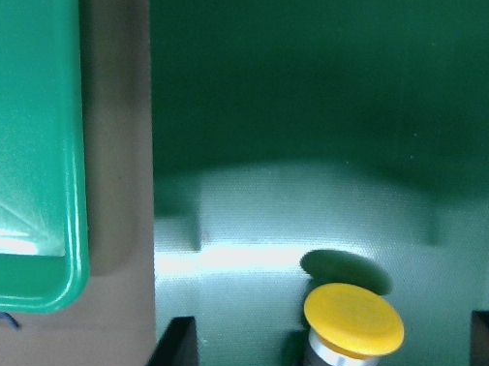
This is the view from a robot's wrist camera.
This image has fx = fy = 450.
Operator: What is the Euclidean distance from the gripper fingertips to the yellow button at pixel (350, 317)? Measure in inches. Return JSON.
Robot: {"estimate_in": 0.4}
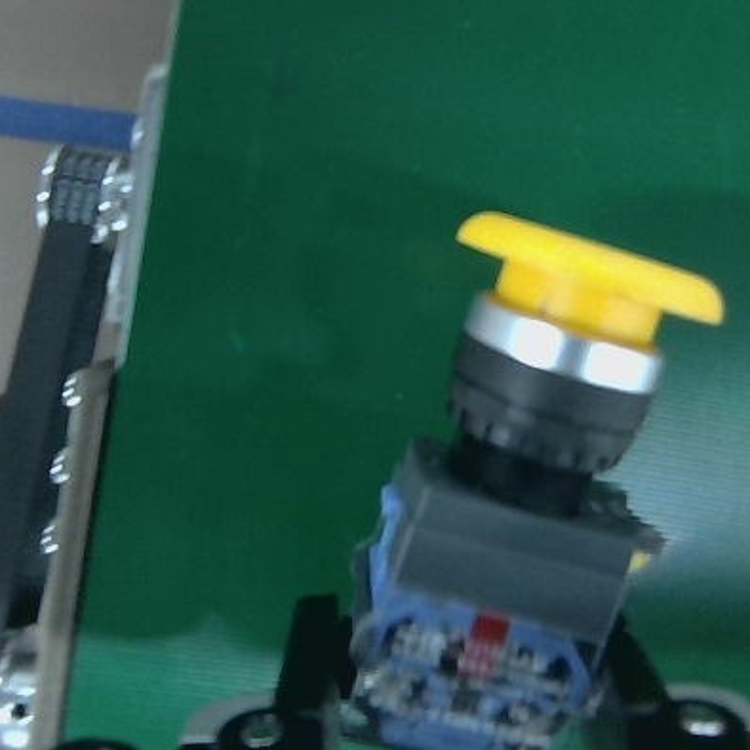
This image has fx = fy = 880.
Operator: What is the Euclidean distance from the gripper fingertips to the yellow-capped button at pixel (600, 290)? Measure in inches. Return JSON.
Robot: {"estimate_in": 3.0}
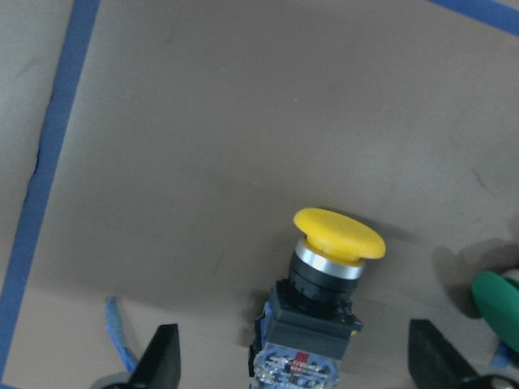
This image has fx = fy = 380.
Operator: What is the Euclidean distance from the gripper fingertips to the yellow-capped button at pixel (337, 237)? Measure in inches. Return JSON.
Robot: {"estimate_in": 1.9}
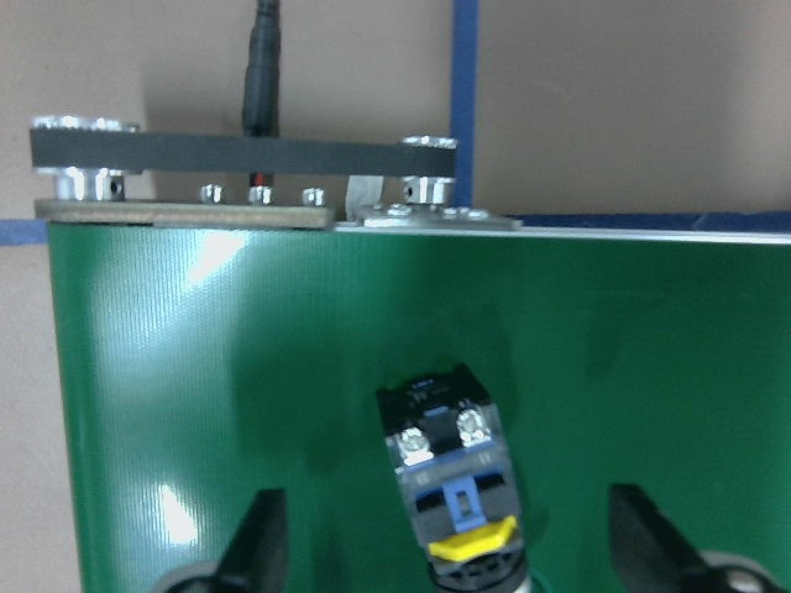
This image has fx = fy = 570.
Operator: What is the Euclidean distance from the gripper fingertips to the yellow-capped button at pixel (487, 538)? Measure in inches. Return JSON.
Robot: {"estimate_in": 0.6}
